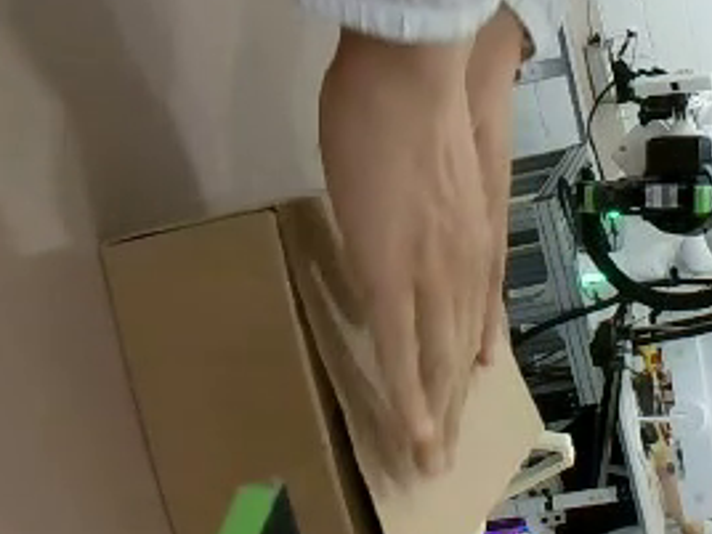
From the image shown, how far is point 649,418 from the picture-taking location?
2.730 meters

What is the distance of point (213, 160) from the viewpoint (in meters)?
0.505

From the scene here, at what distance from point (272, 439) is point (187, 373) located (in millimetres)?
43

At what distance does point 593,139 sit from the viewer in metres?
2.339

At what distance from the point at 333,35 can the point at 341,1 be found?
37.6cm

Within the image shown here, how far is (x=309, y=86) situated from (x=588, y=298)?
1950 millimetres

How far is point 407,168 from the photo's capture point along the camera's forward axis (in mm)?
353

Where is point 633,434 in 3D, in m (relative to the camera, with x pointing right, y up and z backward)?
(0.743, -0.464, -2.511)

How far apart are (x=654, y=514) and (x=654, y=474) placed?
13.4 cm

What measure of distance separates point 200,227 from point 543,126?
12.180 ft

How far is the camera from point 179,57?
1.579 ft

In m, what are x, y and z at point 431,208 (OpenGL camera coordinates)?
(0.029, 0.022, -0.364)

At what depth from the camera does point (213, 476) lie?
15.41 inches

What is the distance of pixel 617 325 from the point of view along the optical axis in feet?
8.509

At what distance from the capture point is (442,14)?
328 mm

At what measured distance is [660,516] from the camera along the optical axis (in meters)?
2.584

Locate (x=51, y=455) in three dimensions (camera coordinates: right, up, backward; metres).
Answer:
(-0.116, -0.070, -0.346)

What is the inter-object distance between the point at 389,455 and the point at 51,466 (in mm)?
143
